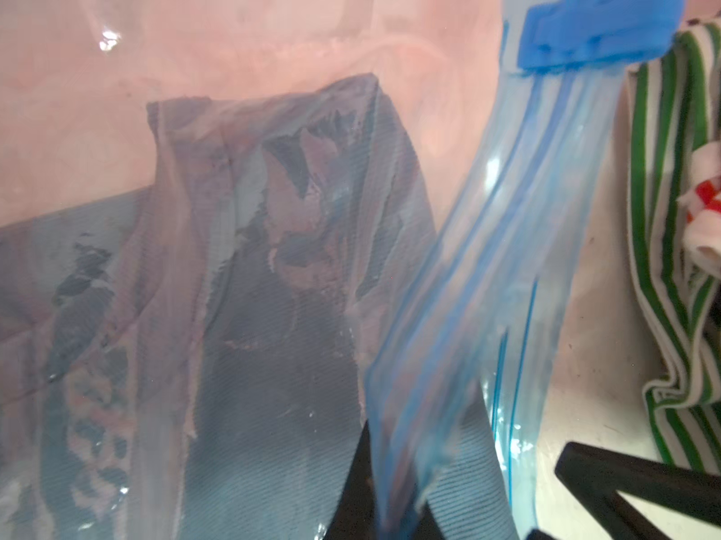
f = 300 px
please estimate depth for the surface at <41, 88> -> 120 millimetres
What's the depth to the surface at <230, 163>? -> 114 millimetres
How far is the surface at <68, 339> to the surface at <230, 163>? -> 79 millimetres
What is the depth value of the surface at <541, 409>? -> 129 millimetres
